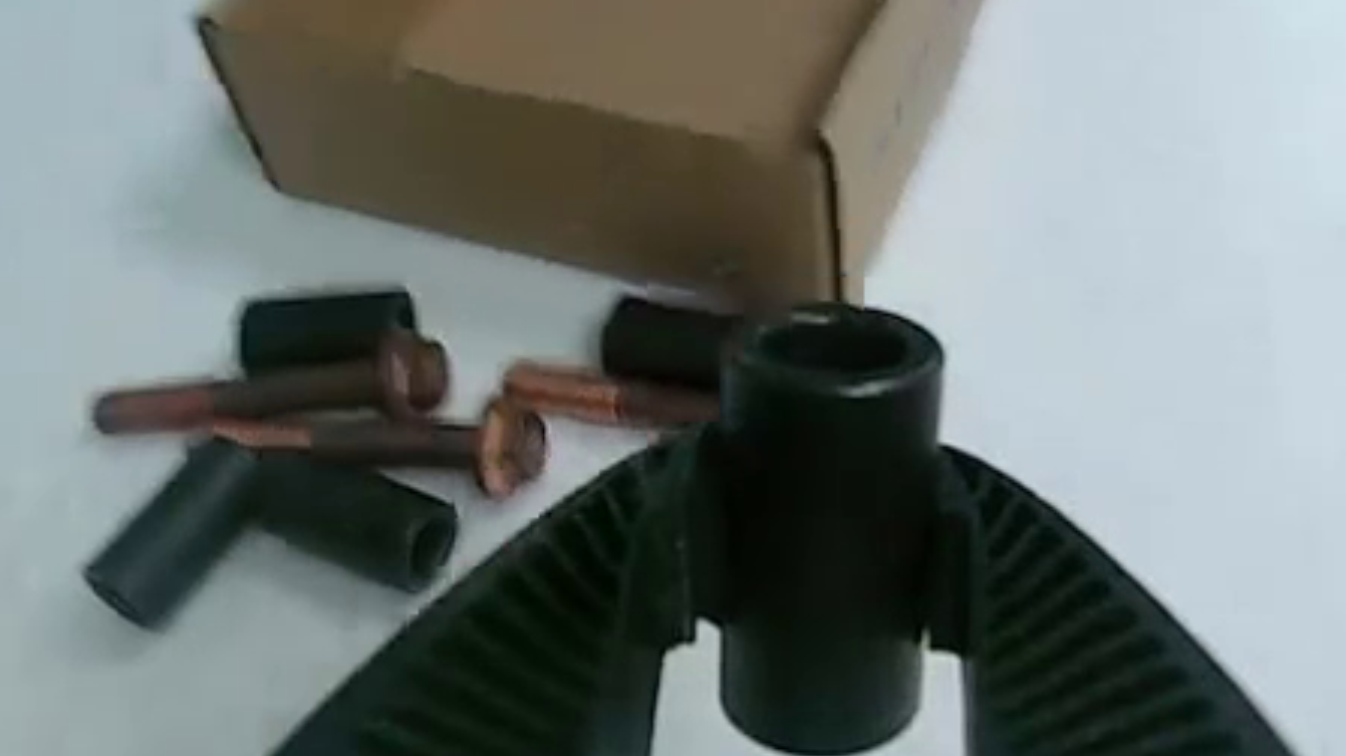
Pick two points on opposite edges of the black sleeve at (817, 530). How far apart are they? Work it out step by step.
Real span ≈ 2.1 cm
Opposite edges: (725, 526), (936, 537)
Span in pixels = √((936 − 725)² + (537 − 526)²) = 211 px
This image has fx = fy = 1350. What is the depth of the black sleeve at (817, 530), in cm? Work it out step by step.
Distance = focal length × real span ÷ span in pixels = 1350 × 2.1 ÷ 211 = 13.4 cm
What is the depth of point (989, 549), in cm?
12.1
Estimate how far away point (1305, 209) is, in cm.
32.1
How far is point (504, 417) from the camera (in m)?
0.270
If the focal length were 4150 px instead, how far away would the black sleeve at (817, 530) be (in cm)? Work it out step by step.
Distance = focal length × real span ÷ span in pixels = 4150 × 2.1 ÷ 211 = 41.3 cm
